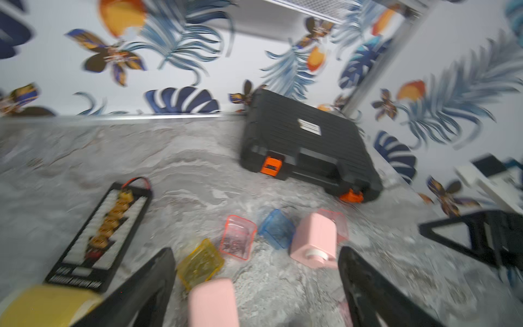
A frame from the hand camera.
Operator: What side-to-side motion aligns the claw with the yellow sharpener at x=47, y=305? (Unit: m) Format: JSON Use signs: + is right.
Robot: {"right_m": -0.195}
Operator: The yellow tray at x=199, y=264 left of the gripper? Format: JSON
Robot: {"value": true}
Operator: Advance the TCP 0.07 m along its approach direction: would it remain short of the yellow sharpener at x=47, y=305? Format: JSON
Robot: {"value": false}
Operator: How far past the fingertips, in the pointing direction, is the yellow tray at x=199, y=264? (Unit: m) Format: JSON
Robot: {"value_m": 0.128}
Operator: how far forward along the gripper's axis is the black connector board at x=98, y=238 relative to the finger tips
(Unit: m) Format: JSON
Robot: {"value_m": 0.123}
